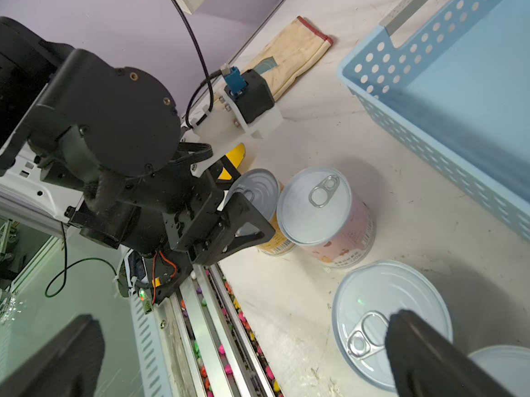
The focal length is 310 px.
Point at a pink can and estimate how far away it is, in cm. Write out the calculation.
Location: (323, 216)
Edge pixels: (305, 249), (349, 186)
Span in pixels = √((349 - 305)² + (249 - 186)²) = 77 px
Actual span ≈ 6.5 cm
Distance = focal length · actual span / span in pixels = 310 · 6.5 / 77 = 26.2 cm
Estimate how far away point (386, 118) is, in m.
0.285
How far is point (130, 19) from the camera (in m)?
0.624
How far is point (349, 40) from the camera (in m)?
0.459
